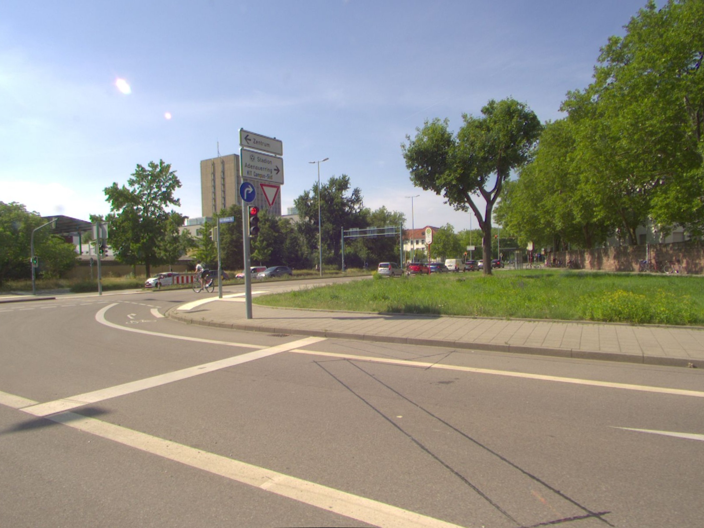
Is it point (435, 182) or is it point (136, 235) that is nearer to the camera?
point (435, 182)

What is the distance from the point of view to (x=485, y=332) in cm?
945

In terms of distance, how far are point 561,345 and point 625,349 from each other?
0.96 meters

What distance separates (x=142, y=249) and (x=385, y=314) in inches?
1766

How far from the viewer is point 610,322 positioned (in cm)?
994

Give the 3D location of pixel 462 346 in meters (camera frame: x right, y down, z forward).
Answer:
(2.12, 1.54, 8.48)

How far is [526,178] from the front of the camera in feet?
162

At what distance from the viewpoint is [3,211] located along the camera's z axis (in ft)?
126

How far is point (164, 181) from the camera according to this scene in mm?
54785

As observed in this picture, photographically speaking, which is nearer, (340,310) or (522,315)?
(522,315)

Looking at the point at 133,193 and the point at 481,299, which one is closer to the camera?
the point at 481,299

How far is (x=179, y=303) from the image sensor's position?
17.8 meters

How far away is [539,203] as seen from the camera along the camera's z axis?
48276 millimetres

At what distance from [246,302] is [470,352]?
34.9ft

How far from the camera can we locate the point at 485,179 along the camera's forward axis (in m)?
27.0

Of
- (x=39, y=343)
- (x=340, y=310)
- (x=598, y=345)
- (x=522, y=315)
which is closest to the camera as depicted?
(x=598, y=345)

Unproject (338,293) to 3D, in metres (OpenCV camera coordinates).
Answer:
(-0.60, 1.20, 18.14)

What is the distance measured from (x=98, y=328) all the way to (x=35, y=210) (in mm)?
39066

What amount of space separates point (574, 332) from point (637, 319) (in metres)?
1.62

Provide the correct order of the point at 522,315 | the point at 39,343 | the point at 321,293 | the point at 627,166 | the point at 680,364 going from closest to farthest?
the point at 680,364, the point at 39,343, the point at 522,315, the point at 321,293, the point at 627,166

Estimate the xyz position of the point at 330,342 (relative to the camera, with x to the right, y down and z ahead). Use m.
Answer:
(-0.46, 1.62, 9.19)

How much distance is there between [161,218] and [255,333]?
50.1 m

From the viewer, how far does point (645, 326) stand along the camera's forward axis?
9571mm
